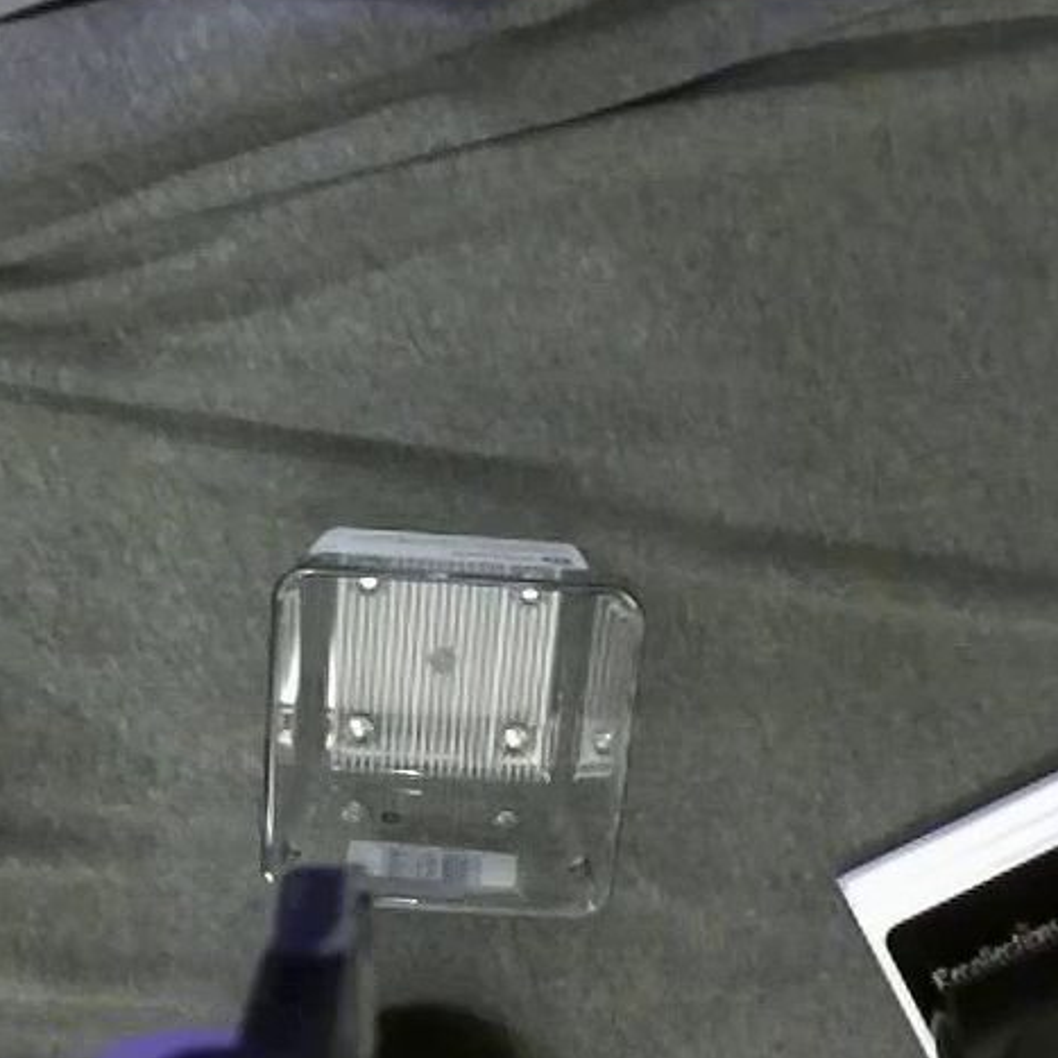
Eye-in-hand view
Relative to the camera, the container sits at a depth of 54.0 centimetres.
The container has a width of 11.8 centimetres.
